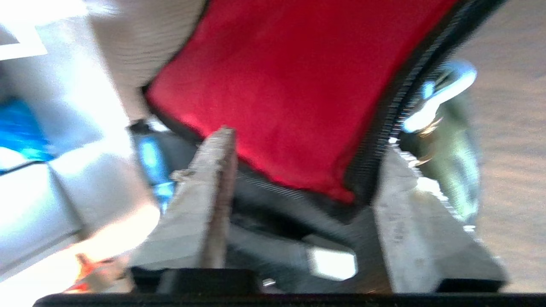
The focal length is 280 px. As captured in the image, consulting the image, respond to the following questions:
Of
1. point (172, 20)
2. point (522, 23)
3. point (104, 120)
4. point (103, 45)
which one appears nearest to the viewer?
point (522, 23)

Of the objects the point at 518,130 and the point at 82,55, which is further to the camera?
the point at 82,55

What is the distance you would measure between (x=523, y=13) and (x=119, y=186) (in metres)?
1.047

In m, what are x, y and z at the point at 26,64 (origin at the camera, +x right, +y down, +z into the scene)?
(-0.939, -0.344, 1.040)

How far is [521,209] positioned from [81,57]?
2.986 ft

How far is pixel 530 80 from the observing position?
8.34 inches

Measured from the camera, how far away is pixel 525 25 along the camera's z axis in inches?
7.95

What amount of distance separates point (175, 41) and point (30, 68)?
0.947m

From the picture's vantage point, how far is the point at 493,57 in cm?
21.9

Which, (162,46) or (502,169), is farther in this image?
(162,46)

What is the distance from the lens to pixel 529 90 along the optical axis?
214 millimetres

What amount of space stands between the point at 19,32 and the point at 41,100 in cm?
65.7

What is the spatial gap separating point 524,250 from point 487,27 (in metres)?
0.206

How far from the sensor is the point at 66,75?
822 millimetres

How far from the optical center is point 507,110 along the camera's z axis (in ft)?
0.747

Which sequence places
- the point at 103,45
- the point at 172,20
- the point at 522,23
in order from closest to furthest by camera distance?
the point at 522,23 < the point at 172,20 < the point at 103,45

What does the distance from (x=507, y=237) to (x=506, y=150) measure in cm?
8.9

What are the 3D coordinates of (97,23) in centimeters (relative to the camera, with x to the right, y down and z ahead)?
(-38.4, -28.5, 59.5)

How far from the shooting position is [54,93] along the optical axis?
959mm

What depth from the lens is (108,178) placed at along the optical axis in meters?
0.975

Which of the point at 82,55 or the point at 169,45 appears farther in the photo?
the point at 82,55

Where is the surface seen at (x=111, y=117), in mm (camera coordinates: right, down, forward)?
(-436, -101, 738)

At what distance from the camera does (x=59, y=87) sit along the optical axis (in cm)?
90.2
